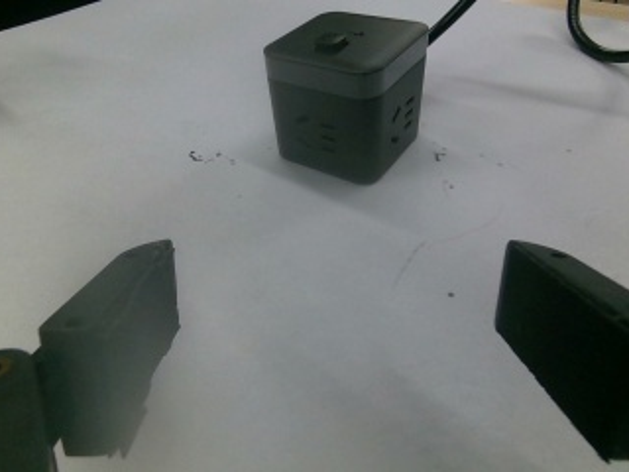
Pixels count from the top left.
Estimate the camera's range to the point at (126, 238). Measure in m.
0.192 m
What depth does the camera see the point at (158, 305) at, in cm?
8.3 cm
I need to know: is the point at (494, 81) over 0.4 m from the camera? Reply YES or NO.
NO
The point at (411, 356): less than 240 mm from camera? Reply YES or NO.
YES
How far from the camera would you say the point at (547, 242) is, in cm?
17.2 cm
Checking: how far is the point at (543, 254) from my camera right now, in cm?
9.0 cm
